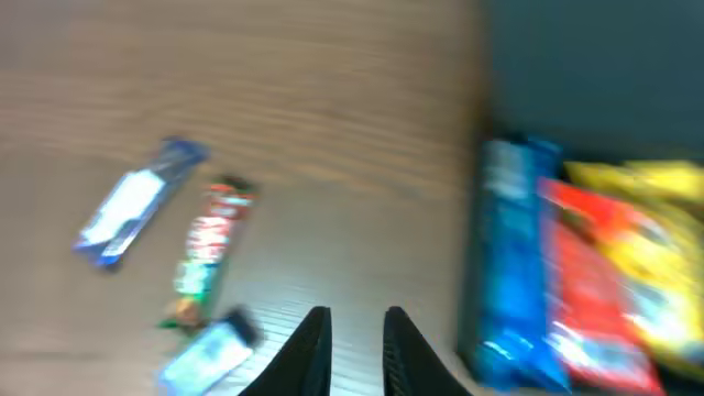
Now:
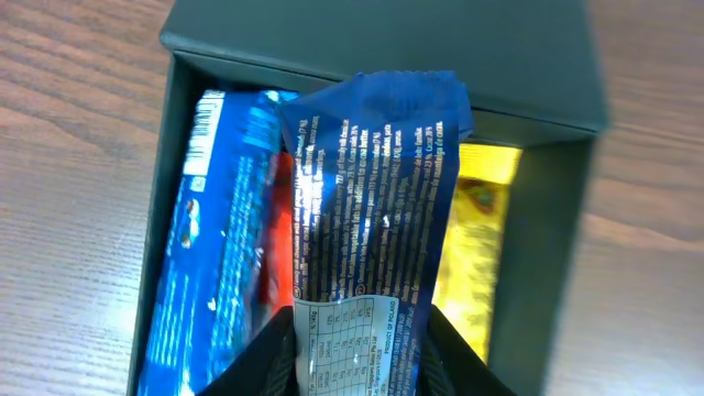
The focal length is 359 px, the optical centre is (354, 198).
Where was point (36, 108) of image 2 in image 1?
[350, 169]
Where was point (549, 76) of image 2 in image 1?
out of view
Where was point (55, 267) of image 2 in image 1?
[361, 275]
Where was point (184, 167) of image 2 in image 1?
[499, 190]
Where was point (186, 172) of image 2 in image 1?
[503, 192]
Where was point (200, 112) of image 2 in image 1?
[504, 157]
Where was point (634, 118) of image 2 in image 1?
out of view
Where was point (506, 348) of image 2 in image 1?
out of view
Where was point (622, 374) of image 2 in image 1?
out of view
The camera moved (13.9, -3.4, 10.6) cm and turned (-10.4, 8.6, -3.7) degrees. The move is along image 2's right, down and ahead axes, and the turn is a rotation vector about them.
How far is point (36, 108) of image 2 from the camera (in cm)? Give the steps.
Same point in image 1: (350, 169)
Lens distortion: small
With the camera's turn undone = (350, 169) rotated by (10.4, -8.6, 3.7) degrees = (299, 99)
Disparity in x = 299 - 36 = 263 px
Pixels from centre = 299 - 354 = -55 px
Depth = (focal length · move right - pixels from centre · move ahead) / disparity = (359 · 13.9 - (-55) · 10.6) / 263 = (4990.1 - (-583)) / 263 = 5573.1 / 263 = 21.2 cm
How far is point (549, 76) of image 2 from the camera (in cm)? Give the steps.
Same point in image 1: out of view, so can't triangulate
Depth by eye ≈ 16.1 cm
